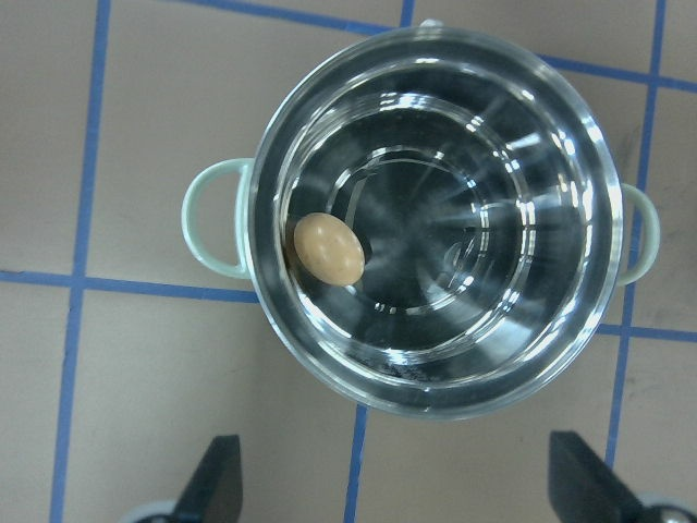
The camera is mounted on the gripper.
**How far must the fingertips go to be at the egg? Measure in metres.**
0.202 m.

